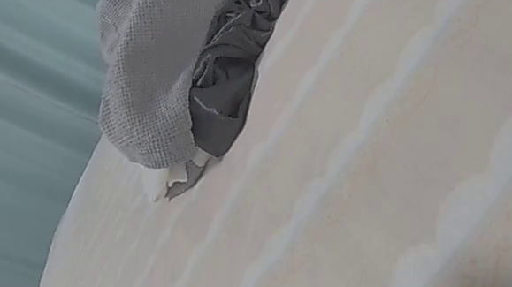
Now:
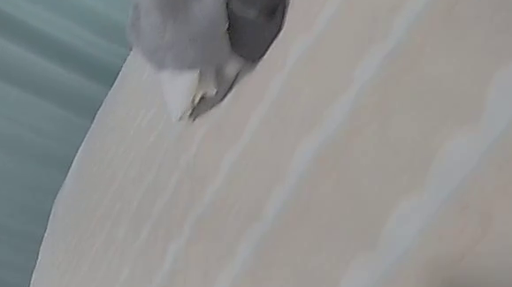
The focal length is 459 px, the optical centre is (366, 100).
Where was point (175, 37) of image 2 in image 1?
[141, 136]
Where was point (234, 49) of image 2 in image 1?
[199, 145]
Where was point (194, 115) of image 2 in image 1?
[169, 195]
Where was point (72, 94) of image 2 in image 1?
[75, 130]
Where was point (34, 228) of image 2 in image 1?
[39, 257]
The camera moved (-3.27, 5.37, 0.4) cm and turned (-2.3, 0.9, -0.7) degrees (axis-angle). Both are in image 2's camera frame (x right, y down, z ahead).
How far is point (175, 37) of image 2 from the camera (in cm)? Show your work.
Match in image 1: (141, 136)
Lens distortion: too large to triangulate
Depth by eye ≈ 29.9 cm
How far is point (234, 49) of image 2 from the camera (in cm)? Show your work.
Match in image 1: (199, 145)
Lens distortion: too large to triangulate
Depth by eye ≈ 31.7 cm
